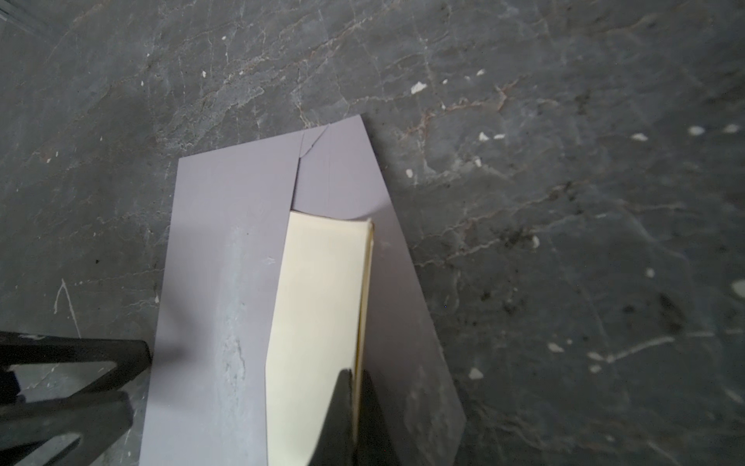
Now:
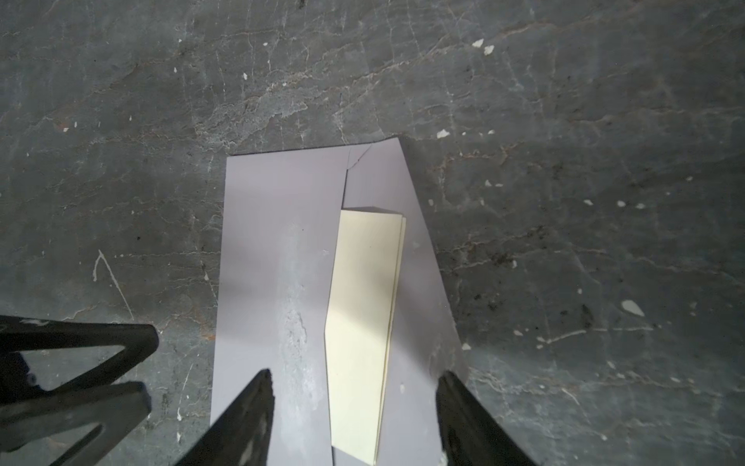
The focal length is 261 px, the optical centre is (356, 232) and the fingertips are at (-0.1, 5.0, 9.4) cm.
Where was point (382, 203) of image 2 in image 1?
[341, 197]
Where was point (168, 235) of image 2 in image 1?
[124, 255]
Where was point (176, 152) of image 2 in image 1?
[137, 164]
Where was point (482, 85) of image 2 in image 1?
[463, 20]
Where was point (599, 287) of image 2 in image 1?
[685, 263]
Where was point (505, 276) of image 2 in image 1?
[524, 261]
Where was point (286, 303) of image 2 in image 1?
[225, 326]
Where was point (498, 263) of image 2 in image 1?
[510, 244]
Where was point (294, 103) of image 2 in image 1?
[250, 90]
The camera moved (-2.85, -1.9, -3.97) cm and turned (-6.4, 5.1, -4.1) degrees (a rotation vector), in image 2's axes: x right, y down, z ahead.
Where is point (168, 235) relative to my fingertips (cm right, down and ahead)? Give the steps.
Match in image 1: (124, 255)
Lens distortion: small
Without the rotation = (124, 255) rotated by (6.4, -5.1, 4.1) degrees = (79, 208)
Shift in x = 79 - 168 = -89 px
Pixels from centre = 79 - 356 = -277 px
Depth = (focal length × move right - pixels from centre × move ahead) / shift = (261 × (-2.85) - (-277) × (-3.97)) / (-89) = (-743.85 - 1099.69) / (-89) = -1843.54 / (-89) = 20.7 cm
Right of the camera = (x - centre x) × depth / focal length = (168 - 356) × 20.7 / 261 = -14.9 cm
Down from the camera = (y - centre y) × depth / focal length = (235 - 232) × 20.7 / 261 = 0.2 cm
Offset = (right, down, depth) - fingertips = (-14.9, 0.2, 20.7) - (-0.1, 5.0, 9.4) = (-14.8, -4.8, 11.3) cm
Between the fingers? no
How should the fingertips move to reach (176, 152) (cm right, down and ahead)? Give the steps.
Match in image 1: (137, 164)
Lens distortion: small
Without the rotation = (137, 164) rotated by (6.4, -5.1, 4.1) degrees = (91, 106)
Shift in x = 91 - 176 = -85 px
Pixels from centre = 91 - 356 = -265 px
Depth = (focal length × move right - pixels from centre × move ahead) / shift = (261 × (-2.85) - (-265) × (-3.97)) / (-85) = (-743.85 - 1052.05) / (-85) = -1795.9 / (-85) = 21.1 cm
Right of the camera ≈ -14.5 cm
Down from the camera ≈ -6.1 cm
Offset = (right, down, depth) - fingertips = (-14.5, -6.1, 21.1) - (-0.1, 5.0, 9.4) = (-14.4, -11.1, 11.7) cm
Between the fingers? no
